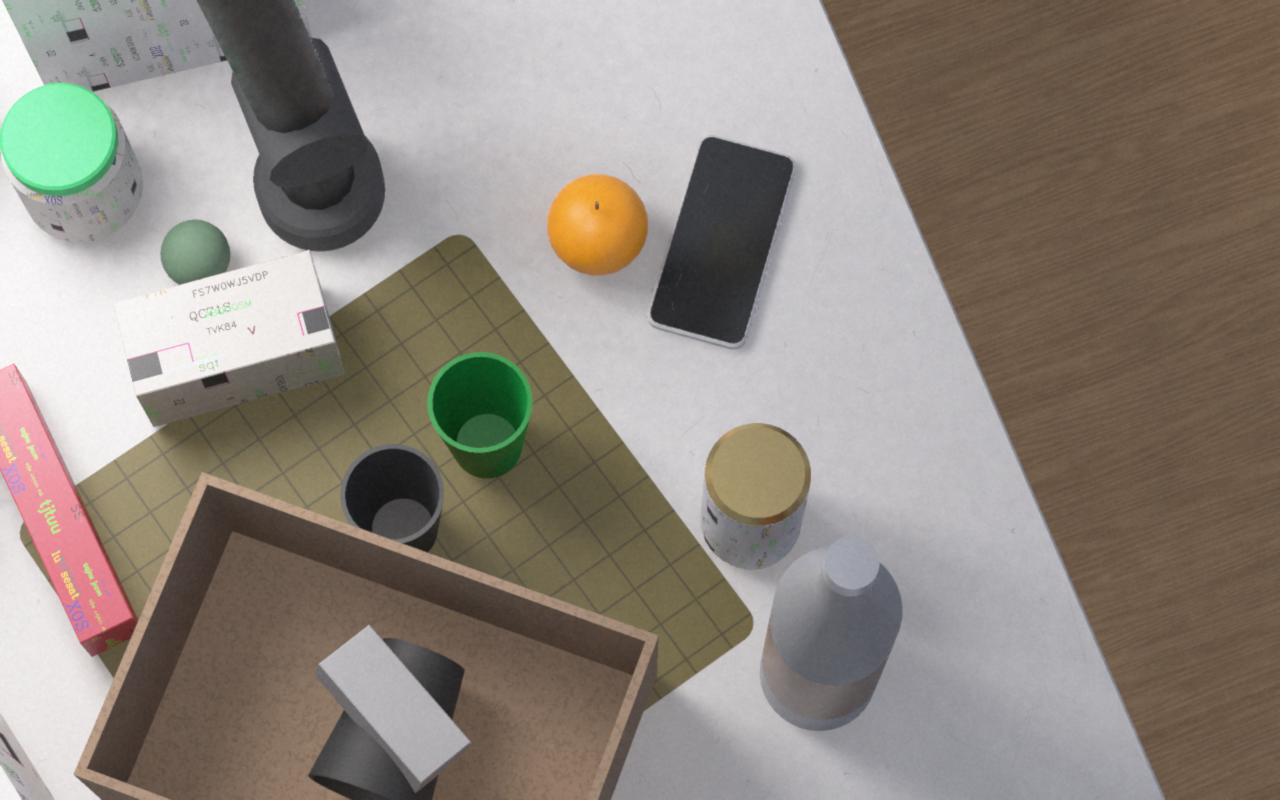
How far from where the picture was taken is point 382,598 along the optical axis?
73.77 inches

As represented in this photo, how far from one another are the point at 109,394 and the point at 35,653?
0.590 feet

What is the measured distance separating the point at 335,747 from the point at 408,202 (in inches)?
15.49

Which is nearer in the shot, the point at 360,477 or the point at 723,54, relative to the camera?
the point at 360,477

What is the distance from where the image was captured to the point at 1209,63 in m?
2.690

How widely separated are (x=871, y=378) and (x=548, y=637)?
282mm

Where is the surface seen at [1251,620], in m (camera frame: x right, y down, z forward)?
(0.539, 0.194, 2.535)

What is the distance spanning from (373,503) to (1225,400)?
100.7 cm

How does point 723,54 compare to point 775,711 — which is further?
point 723,54

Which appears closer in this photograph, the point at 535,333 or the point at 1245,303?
the point at 535,333

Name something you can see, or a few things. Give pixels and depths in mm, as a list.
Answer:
- can [754, 495]: 1771 mm
- jar [70, 162]: 1861 mm

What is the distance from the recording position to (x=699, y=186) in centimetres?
195.2

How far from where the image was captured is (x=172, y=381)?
72.62 inches

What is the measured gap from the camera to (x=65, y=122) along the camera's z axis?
73.58 inches

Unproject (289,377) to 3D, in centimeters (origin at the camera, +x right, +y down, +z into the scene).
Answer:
(-23.0, -1.5, 189.3)

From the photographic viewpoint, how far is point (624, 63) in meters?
1.988

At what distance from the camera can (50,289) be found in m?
1.938

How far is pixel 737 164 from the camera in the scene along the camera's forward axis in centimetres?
195.7
